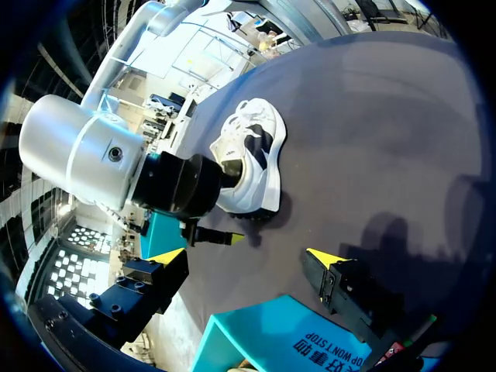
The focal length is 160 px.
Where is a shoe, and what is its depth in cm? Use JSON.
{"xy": [246, 149], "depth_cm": 27.6}
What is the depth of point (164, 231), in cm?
48.4
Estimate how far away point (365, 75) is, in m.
0.198
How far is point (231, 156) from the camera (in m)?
0.282
